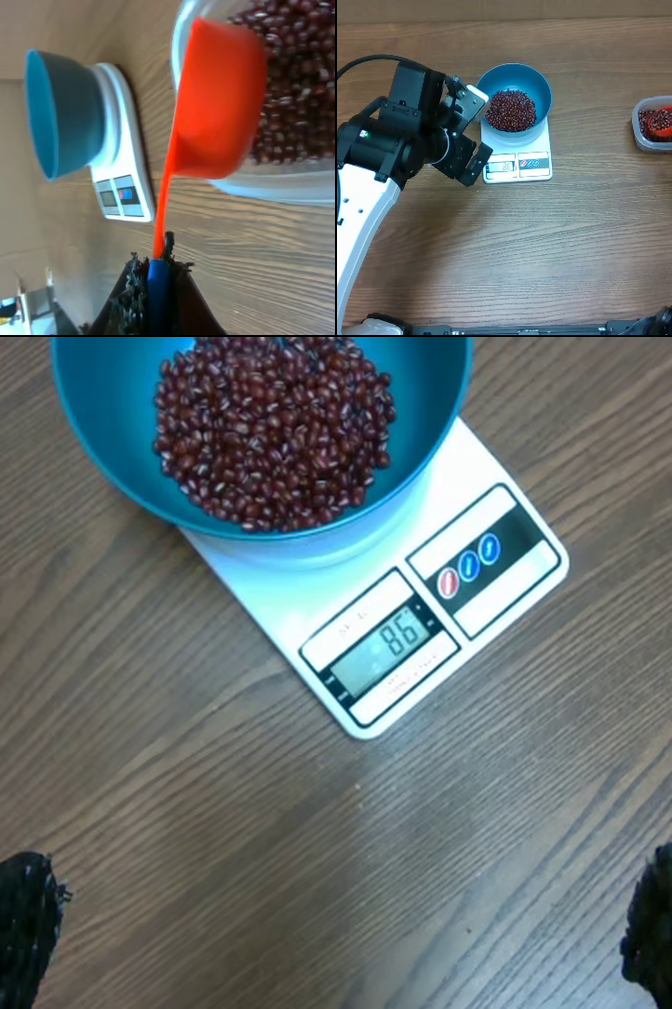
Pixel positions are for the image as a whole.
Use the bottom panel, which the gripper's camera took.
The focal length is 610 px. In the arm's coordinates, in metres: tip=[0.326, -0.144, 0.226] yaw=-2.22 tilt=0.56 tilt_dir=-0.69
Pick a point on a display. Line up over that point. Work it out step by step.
Display: at (398, 634)
Where the gripper would land: (342, 783)
Offset right in the image ≈ 0.028 m
Offset up in the image ≈ 0.078 m
Image right, in the arm's axes = (cos(yaw), sin(yaw)) = (cos(-2.22), sin(-2.22)) = (-0.605, -0.797)
Image up, in the arm's axes = (-sin(yaw), cos(yaw)) = (0.797, -0.605)
Move = offset right * image right + offset up * image up = 0.028 * (-0.605, -0.797) + 0.078 * (0.797, -0.605) = (0.045, -0.070) m
New position = tip + move = (0.326, -0.144) + (0.045, -0.070) = (0.371, -0.214) m
Length of the move = sqrt(0.045^2 + (-0.070)^2) = 0.083 m
Lined up already (within 0.02 m)? 0.083 >= 0.02, so no
